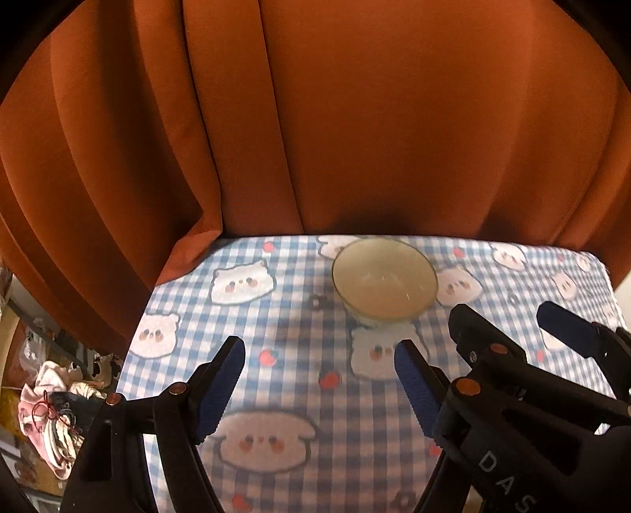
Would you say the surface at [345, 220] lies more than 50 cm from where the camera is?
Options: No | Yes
No
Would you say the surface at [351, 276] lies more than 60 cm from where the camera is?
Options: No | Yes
No
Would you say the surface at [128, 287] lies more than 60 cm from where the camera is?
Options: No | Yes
No
